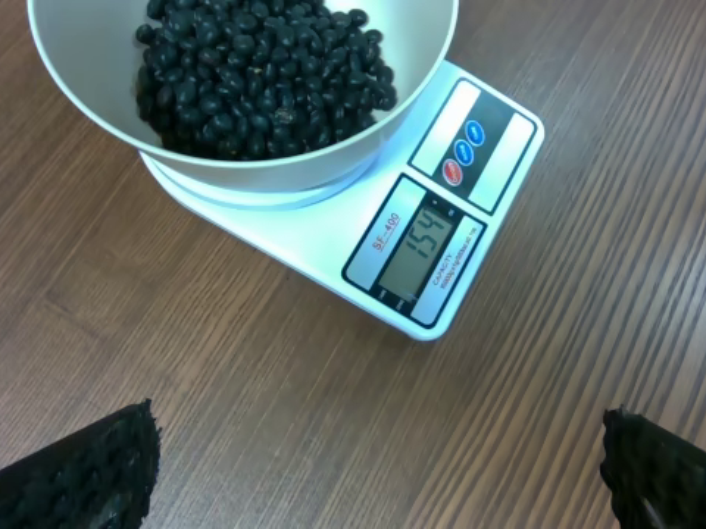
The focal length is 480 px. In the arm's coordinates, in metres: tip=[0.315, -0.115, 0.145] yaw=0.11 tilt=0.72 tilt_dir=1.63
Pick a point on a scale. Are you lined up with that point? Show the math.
Scale: at (384, 234)
Going straight down, the gripper lands at: (374, 409)
Error right in the image ≈ 0.004 m
Error up in the image ≈ 0.089 m
Image right, in the arm's axes = (cos(yaw), sin(yaw)) = (cos(0.11), sin(0.11)) = (0.994, 0.110)
Image up, in the arm's axes = (-sin(yaw), cos(yaw)) = (-0.110, 0.994)
Move = error right × image right + error up × image up = 0.004 × (0.994, 0.110) + 0.089 × (-0.110, 0.994) = (-0.006, 0.089) m
Target = tip + move = (0.315, -0.115) + (-0.006, 0.089) = (0.309, -0.026) m
Distance to move = √((-0.006)² + 0.089²) = 0.089 m
Lined up (within 0.02 m)? 0.089 ≥ 0.02, so no
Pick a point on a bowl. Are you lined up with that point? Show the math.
Bowl: at (90, 50)
Going straight down, the gripper lands at: (374, 409)
Error right in the image ≈ -0.125 m
Error up in the image ≈ 0.148 m
Image right, in the arm's axes = (cos(yaw), sin(yaw)) = (cos(0.11), sin(0.11)) = (0.994, 0.110)
Image up, in the arm's axes = (-sin(yaw), cos(yaw)) = (-0.110, 0.994)
Move = error right × image right + error up × image up = -0.125 × (0.994, 0.110) + 0.148 × (-0.110, 0.994) = (-0.141, 0.133) m
Target = tip + move = (0.315, -0.115) + (-0.141, 0.133) = (0.174, 0.018) m
Distance to move = √((-0.141)² + 0.133²) = 0.194 m
Lined up (within 0.02 m)? 0.194 ≥ 0.02, so no
